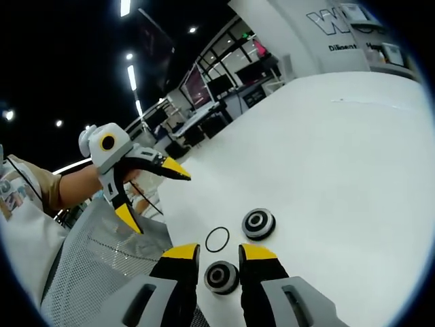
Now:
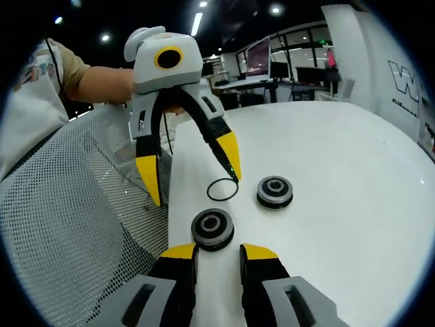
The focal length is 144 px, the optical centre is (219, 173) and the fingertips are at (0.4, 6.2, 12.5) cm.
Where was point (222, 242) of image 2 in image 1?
[230, 286]
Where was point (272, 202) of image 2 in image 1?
[259, 236]
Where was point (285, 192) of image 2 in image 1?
[266, 221]
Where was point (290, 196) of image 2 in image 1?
[272, 221]
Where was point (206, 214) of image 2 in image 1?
[211, 269]
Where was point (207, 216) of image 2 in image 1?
[213, 270]
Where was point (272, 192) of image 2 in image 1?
[255, 227]
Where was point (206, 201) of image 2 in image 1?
[208, 256]
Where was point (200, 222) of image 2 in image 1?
[209, 277]
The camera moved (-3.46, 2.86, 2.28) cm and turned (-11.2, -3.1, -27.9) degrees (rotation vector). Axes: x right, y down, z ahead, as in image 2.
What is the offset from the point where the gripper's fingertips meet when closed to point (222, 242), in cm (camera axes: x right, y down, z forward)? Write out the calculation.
In image 1: (230, 286)
Lens distortion: too large to triangulate
Depth by eye ≈ 11.9 cm
Right of the camera ≈ 0.3 cm
Down from the camera ≈ 6.2 cm
Offset = (right, down, depth) − fingertips = (0.3, 6.2, 11.9) − (0.4, 6.2, 12.5) = (-0.1, 0.0, -0.6) cm
Would closing now pinch that exact spot? yes
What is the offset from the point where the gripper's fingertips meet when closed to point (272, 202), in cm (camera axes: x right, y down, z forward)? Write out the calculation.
In image 1: (259, 236)
Lens distortion: too large to triangulate
Depth by eye ≈ 14.4 cm
Right of the camera ≈ 5.7 cm
Down from the camera ≈ 3.2 cm
Offset = (right, down, depth) − fingertips = (5.7, 3.2, 14.4) − (0.4, 6.2, 12.5) = (5.3, -3.0, 1.9) cm
Would closing now pinch that exact spot? no
